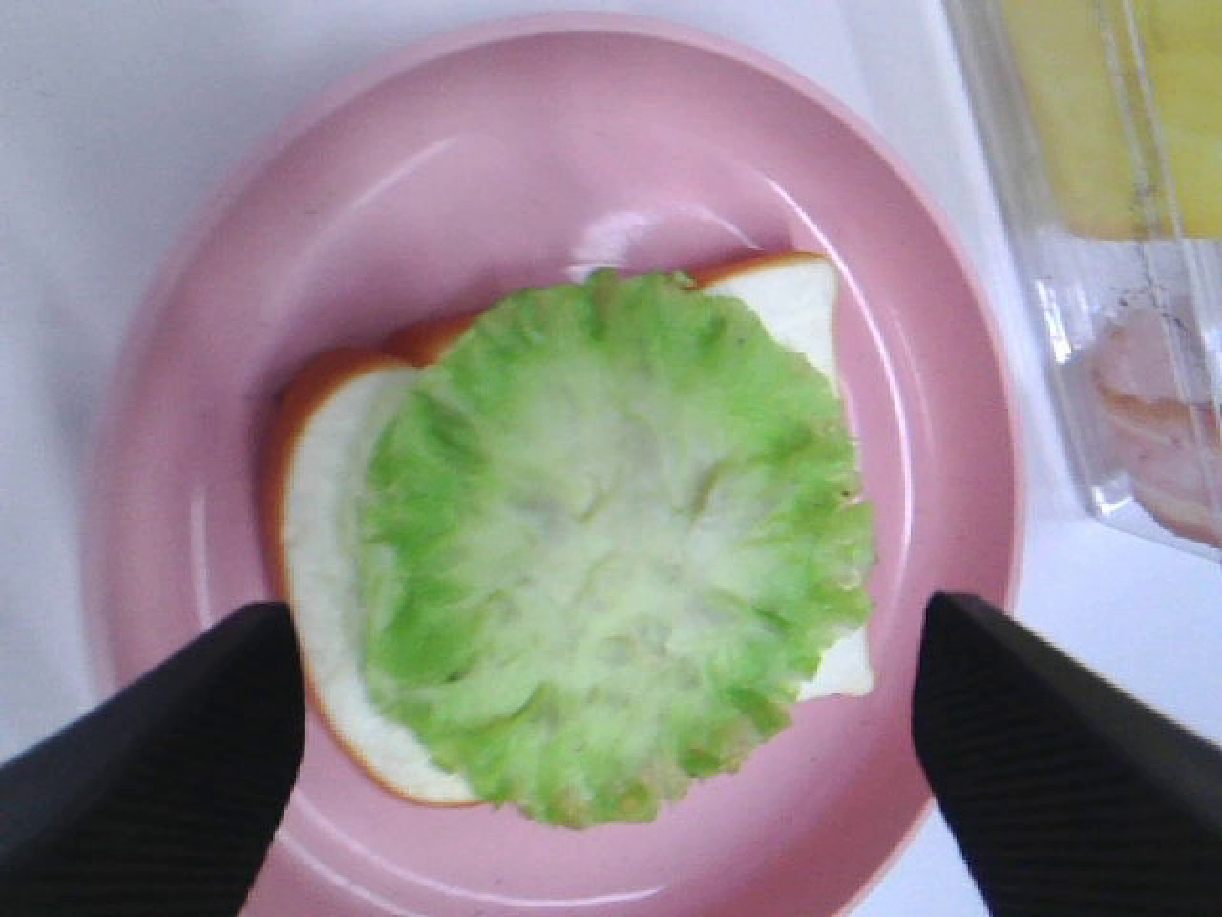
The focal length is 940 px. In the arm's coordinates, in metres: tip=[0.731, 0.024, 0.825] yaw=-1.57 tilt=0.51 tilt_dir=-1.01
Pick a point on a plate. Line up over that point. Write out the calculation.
Plate: at (499, 157)
Spot straight below the gripper: (462, 554)
Gap right in the image ≈ 0.014 m
Gap up in the image ≈ 0.077 m
Image right, in the arm's axes = (cos(yaw), sin(yaw)) = (cos(-1.57), sin(-1.57)) = (0.001, -1.000)
Image up, in the arm's axes = (-sin(yaw), cos(yaw)) = (1.000, 0.001)
Move = gap right × image right + gap up × image up = 0.014 × (0.001, -1.000) + 0.077 × (1.000, 0.001) = (0.077, -0.014) m
Goal = tip + move = (0.731, 0.024) + (0.077, -0.014) = (0.808, 0.010) m
Distance to move = √(0.077² + (-0.014)²) = 0.078 m
Lined up already (within 0.02 m)? 0.078 ≥ 0.02, so no
